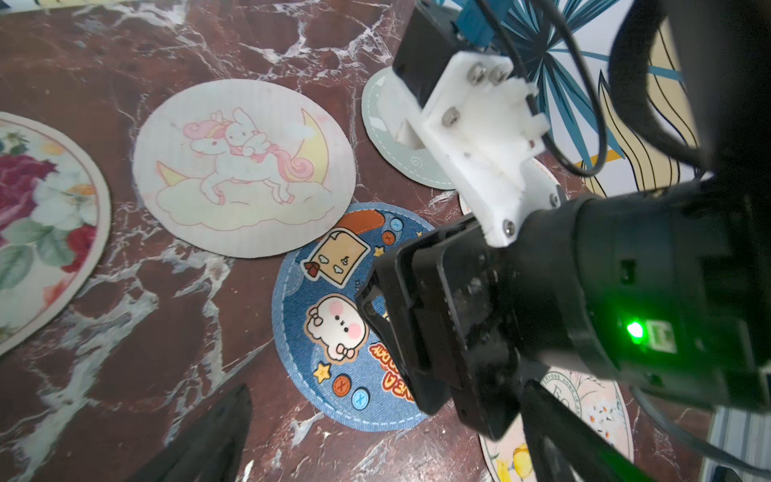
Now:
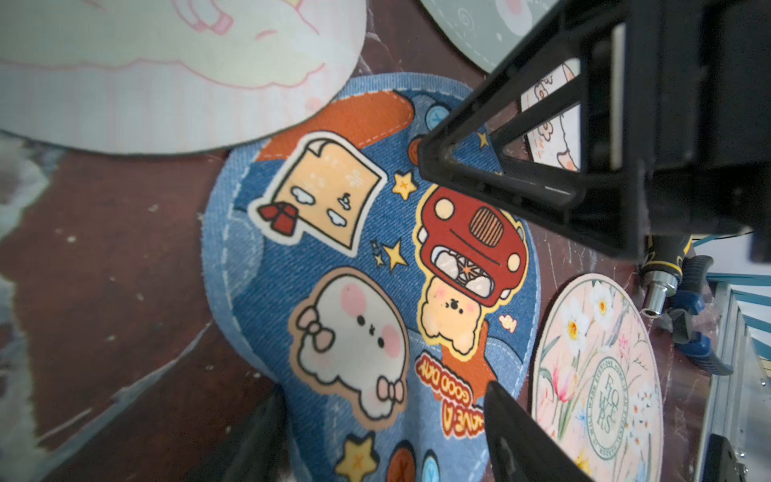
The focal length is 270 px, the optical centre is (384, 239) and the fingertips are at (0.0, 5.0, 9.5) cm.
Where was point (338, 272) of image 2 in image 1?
[331, 295]
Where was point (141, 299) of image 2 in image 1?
[257, 315]
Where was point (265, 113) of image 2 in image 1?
[307, 234]
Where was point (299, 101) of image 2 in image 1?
[322, 226]
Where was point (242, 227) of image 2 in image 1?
[296, 269]
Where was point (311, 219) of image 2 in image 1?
[325, 270]
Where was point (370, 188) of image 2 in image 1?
[360, 253]
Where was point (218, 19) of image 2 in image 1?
[289, 197]
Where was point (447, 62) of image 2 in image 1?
[405, 187]
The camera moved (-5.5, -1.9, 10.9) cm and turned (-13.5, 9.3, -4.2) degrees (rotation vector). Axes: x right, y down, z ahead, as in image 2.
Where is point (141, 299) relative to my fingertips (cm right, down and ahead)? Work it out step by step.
In image 1: (257, 315)
Lens distortion: small
With the camera's turn undone = (257, 315) rotated by (13.5, -9.3, 4.2) degrees = (201, 242)
Disparity in x = 201 − 141 = 60 px
Pixels from centre = 201 − 384 = -183 px
Depth = (focal length × move right − pixels from centre × move ahead) / disparity = (270 × (-5.5) − (-183) × 10.9) / 60 = (-1485 − (-1994.7)) / 60 = 509.7 / 60 = 8.5 cm
Right of the camera = (x − centre x) × depth / focal length = (141 − 384) × 8.5 / 270 = -7.7 cm
Down from the camera = (y − centre y) × depth / focal length = (299 − 239) × 8.5 / 270 = 1.9 cm
Offset = (right, down, depth) − fingertips = (-7.7, 1.9, 8.5) − (0.0, 5.0, 9.5) = (-7.7, -3.1, -1.0) cm
Between the fingers? no
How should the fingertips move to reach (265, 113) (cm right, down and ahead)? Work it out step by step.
In image 1: (307, 234)
Lens distortion: small, but non-square pixels can throw off triangulation
Depth ≈ 10.5 cm
Right of the camera ≈ -4.6 cm
Down from the camera ≈ -4.6 cm
Offset = (right, down, depth) − fingertips = (-4.6, -4.6, 10.5) − (0.0, 5.0, 9.5) = (-4.6, -9.6, 1.0) cm
Between the fingers? no
